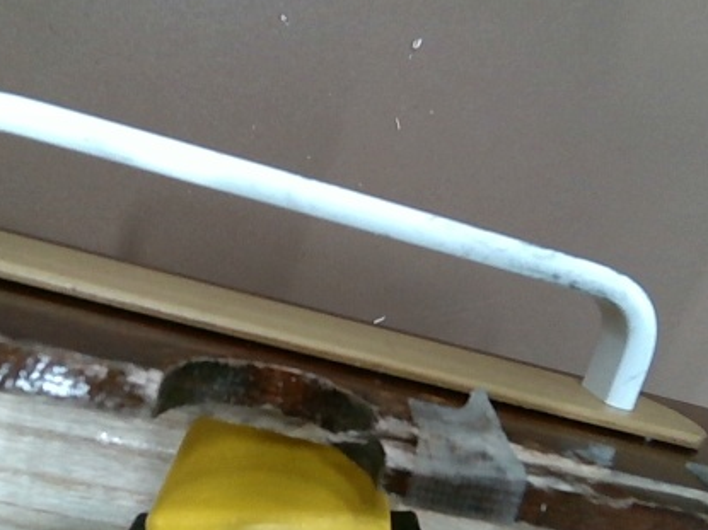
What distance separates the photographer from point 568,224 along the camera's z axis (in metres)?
0.304

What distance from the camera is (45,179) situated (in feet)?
0.879

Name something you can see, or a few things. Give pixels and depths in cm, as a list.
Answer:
- white handle (266,191): 13.1 cm

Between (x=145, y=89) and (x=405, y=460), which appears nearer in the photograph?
(x=405, y=460)

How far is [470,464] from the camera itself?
0.365ft

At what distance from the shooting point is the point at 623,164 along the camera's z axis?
300 millimetres

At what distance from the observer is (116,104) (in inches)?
10.44

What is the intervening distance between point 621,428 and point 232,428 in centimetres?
8.7

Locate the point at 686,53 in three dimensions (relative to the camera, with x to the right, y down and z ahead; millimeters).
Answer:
(141, -90, 292)

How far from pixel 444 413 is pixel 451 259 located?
18.3cm

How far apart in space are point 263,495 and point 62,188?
0.190 metres

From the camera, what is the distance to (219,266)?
0.286 m

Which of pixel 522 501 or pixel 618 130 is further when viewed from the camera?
pixel 618 130

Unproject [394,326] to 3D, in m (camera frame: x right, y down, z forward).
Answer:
(0.019, 0.028, 0.304)

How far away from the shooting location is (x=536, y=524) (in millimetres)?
115

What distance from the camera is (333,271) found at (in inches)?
11.58

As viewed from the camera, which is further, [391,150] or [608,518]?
[391,150]

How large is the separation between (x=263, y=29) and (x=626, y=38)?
0.498ft
